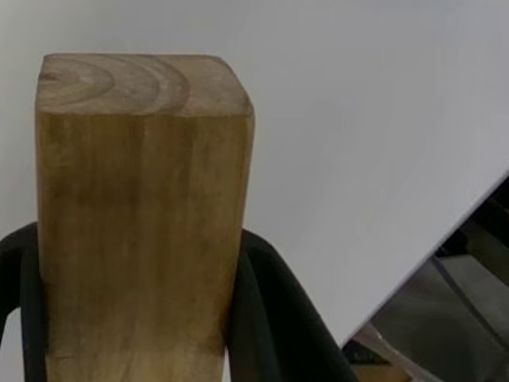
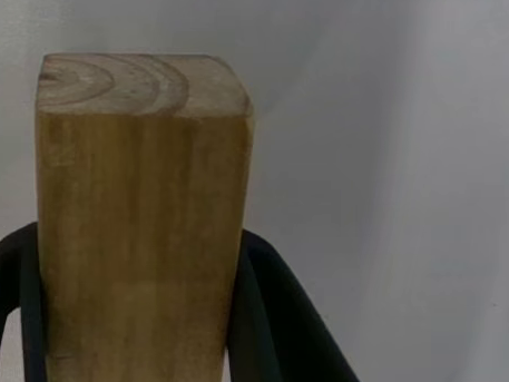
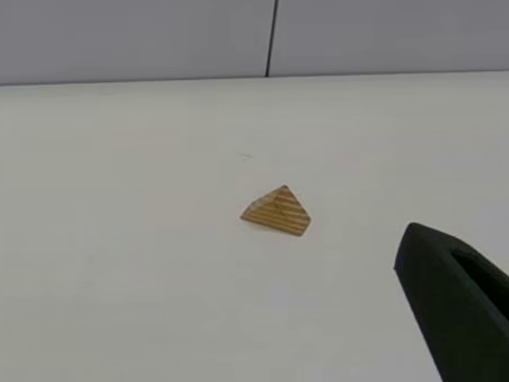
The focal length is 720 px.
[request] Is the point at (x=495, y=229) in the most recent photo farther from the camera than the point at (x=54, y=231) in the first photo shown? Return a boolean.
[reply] true
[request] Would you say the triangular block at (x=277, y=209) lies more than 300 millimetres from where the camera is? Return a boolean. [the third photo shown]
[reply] true
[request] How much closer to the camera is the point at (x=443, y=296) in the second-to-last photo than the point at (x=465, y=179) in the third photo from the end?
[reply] 111 millimetres
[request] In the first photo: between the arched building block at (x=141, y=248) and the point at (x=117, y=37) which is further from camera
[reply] the point at (x=117, y=37)
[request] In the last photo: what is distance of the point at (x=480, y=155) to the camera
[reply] roughly 672 millimetres
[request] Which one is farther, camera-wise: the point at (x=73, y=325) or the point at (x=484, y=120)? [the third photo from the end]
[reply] the point at (x=484, y=120)
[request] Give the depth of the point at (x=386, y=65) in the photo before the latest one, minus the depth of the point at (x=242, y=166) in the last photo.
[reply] -482 millimetres
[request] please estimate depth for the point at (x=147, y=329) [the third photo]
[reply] roughly 447 millimetres
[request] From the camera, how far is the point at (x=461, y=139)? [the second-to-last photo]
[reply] roughly 149 millimetres
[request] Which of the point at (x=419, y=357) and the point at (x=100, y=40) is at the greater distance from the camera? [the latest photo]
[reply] the point at (x=100, y=40)
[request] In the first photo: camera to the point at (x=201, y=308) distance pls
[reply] roughly 107 millimetres
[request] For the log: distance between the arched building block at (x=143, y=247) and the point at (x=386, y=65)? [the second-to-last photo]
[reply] roughly 62 millimetres
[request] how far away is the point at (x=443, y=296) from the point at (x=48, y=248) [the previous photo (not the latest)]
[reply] roughly 94 millimetres
